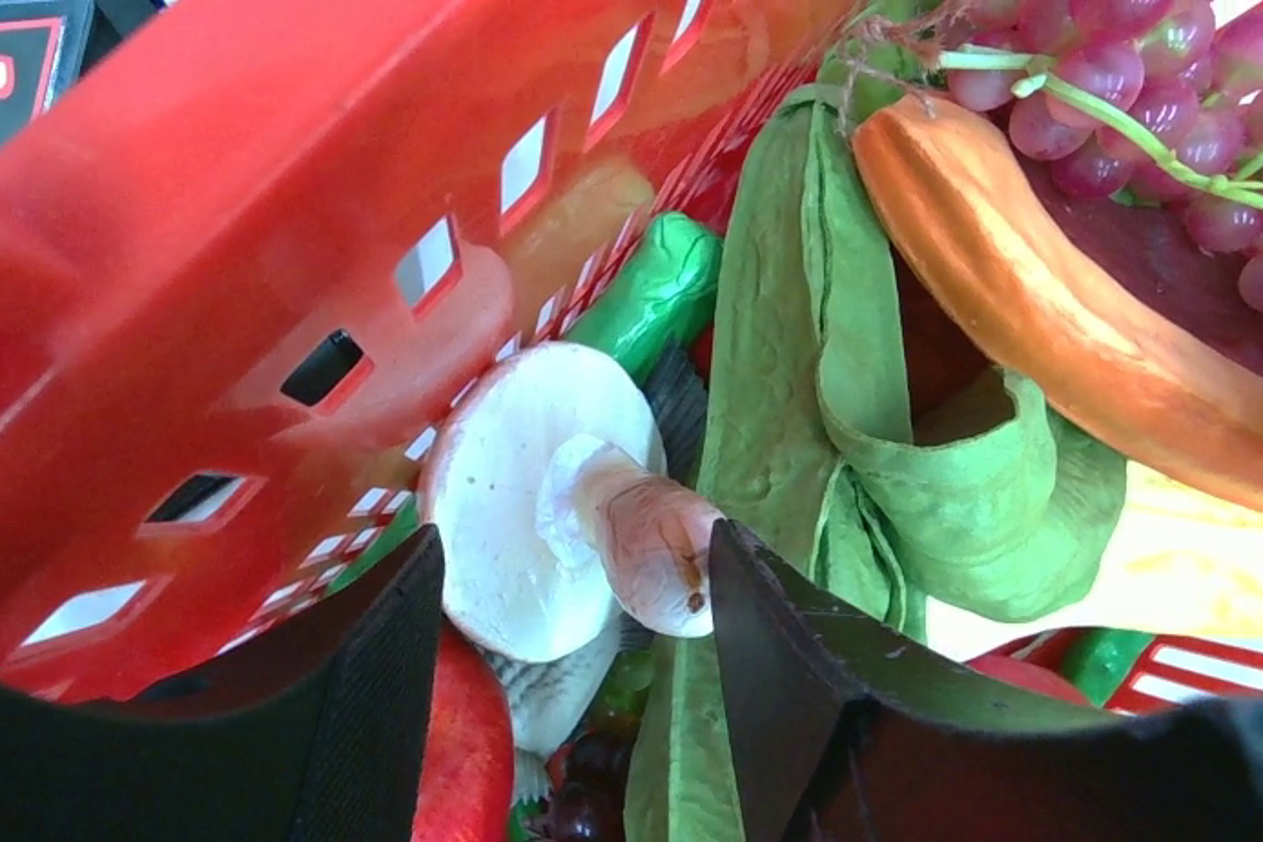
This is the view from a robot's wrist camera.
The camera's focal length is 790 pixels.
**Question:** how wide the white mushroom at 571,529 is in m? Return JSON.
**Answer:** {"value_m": 0.056}

